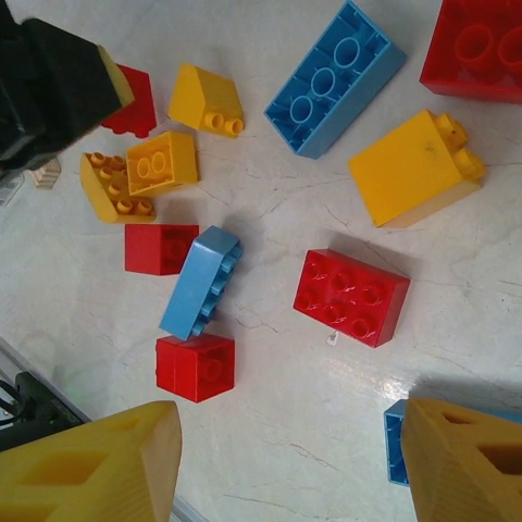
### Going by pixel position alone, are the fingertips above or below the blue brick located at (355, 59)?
Below

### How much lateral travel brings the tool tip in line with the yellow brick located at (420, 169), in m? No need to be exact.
Right 0.05 m

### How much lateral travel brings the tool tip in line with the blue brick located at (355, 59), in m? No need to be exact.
Right 0.03 m

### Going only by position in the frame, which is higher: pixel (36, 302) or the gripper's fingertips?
Pixel (36, 302)

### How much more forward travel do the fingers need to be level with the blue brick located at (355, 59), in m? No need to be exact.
Approximately 0.14 m

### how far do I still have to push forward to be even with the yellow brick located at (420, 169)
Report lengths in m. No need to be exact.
Approximately 0.09 m

